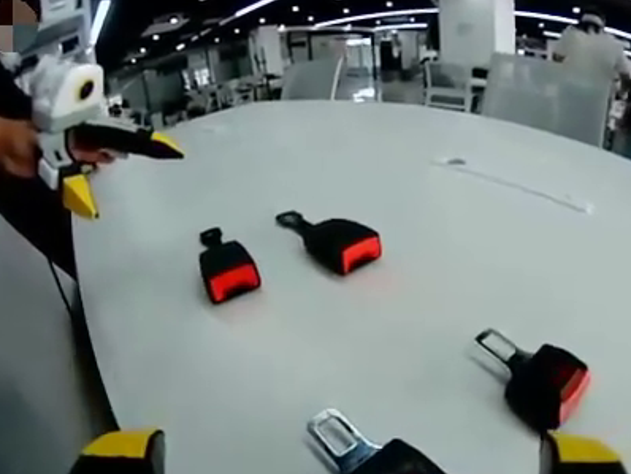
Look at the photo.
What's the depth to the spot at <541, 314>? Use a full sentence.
The distance between the lens and the spot at <541, 314> is 227 mm.

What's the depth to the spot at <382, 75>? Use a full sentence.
The distance between the lens and the spot at <382, 75> is 6046 mm.

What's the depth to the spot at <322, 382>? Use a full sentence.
The distance between the lens and the spot at <322, 382> is 205 mm.

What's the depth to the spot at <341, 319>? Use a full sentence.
The distance between the lens and the spot at <341, 319> is 255 mm.

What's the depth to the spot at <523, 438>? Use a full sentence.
The distance between the lens and the spot at <523, 438> is 143 mm.

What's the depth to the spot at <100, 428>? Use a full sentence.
The distance between the lens and the spot at <100, 428> is 194 mm.

